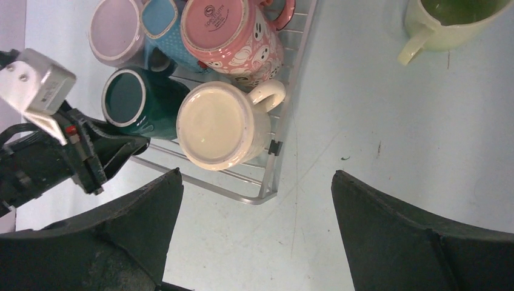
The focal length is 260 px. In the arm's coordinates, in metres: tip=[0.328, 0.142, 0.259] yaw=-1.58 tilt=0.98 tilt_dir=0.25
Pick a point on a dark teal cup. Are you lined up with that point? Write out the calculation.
Dark teal cup: pixel (143, 96)
Spot straight below the gripper: (319, 163)
Error right in the picture ≈ -0.174 m
Error up in the picture ≈ 0.078 m
Picture right, in the arm's axes = (cos(yaw), sin(yaw)) = (cos(-1.58), sin(-1.58)) = (-0.009, -1.000)
Picture up, in the arm's axes = (-sin(yaw), cos(yaw)) = (1.000, -0.009)
Move = error right · picture right + error up · picture up = -0.174 · (-0.009, -1.000) + 0.078 · (1.000, -0.009) = (0.080, 0.173) m
Target = tip + move = (0.328, 0.142) + (0.080, 0.173) = (0.408, 0.315) m
Distance to move = √(0.080² + 0.173²) = 0.191 m
Lined up (within 0.02 m)? 0.191 ≥ 0.02, so no
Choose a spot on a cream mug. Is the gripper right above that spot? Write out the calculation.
Cream mug: pixel (223, 122)
Spot straight below the gripper: (319, 163)
Error right in the picture ≈ -0.085 m
Error up in the picture ≈ 0.047 m
Picture right, in the arm's axes = (cos(yaw), sin(yaw)) = (cos(-1.58), sin(-1.58)) = (-0.009, -1.000)
Picture up, in the arm's axes = (-sin(yaw), cos(yaw)) = (1.000, -0.009)
Move = error right · picture right + error up · picture up = -0.085 · (-0.009, -1.000) + 0.047 · (1.000, -0.009) = (0.048, 0.085) m
Target = tip + move = (0.328, 0.142) + (0.048, 0.085) = (0.376, 0.227) m
Distance to move = √(0.048² + 0.085²) = 0.098 m
Lined up (within 0.02 m)? 0.098 ≥ 0.02, so no
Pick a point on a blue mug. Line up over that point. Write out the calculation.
Blue mug: pixel (161, 12)
Spot straight below the gripper: (319, 163)
Error right in the picture ≈ -0.154 m
Error up in the picture ≈ 0.176 m
Picture right, in the arm's axes = (cos(yaw), sin(yaw)) = (cos(-1.58), sin(-1.58)) = (-0.009, -1.000)
Picture up, in the arm's axes = (-sin(yaw), cos(yaw)) = (1.000, -0.009)
Move = error right · picture right + error up · picture up = -0.154 · (-0.009, -1.000) + 0.176 · (1.000, -0.009) = (0.177, 0.152) m
Target = tip + move = (0.328, 0.142) + (0.177, 0.152) = (0.505, 0.294) m
Distance to move = √(0.177² + 0.152²) = 0.233 m
Lined up to begin with (within 0.02 m)? 0.233 ≥ 0.02, so no
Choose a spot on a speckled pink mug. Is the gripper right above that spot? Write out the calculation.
Speckled pink mug: pixel (227, 30)
Spot straight below the gripper: (319, 163)
Error right in the picture ≈ -0.063 m
Error up in the picture ≈ 0.134 m
Picture right, in the arm's axes = (cos(yaw), sin(yaw)) = (cos(-1.58), sin(-1.58)) = (-0.009, -1.000)
Picture up, in the arm's axes = (-sin(yaw), cos(yaw)) = (1.000, -0.009)
Move = error right · picture right + error up · picture up = -0.063 · (-0.009, -1.000) + 0.134 · (1.000, -0.009) = (0.135, 0.062) m
Target = tip + move = (0.328, 0.142) + (0.135, 0.062) = (0.463, 0.204) m
Distance to move = √(0.135² + 0.062²) = 0.149 m
Lined up (within 0.02 m)? 0.149 ≥ 0.02, so no
